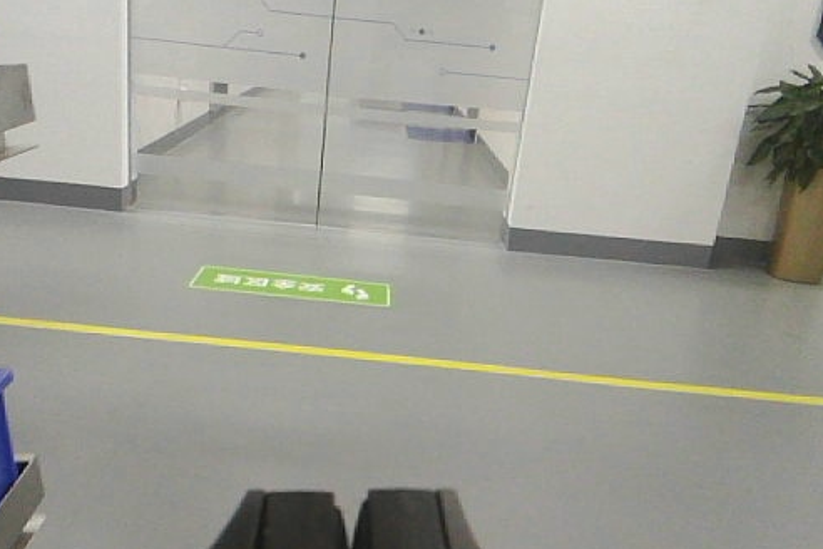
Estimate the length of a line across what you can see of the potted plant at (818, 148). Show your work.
True span ≈ 94.7 cm
Edge pixels: (818, 71), (818, 282)
Span in pixels = 282 − 71 = 211 px
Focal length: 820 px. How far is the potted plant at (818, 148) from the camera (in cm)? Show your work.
Distance from the camera = focal length × true span ÷ span in pixels = 820 × 94.7 ÷ 211 = 368.0 cm
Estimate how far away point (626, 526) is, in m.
1.796
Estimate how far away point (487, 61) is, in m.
3.716
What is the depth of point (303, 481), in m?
1.855
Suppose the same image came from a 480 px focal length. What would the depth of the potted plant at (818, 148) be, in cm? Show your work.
Distance from the camera = focal length × true span ÷ span in pixels = 480 × 94.7 ÷ 211 = 215.4 cm
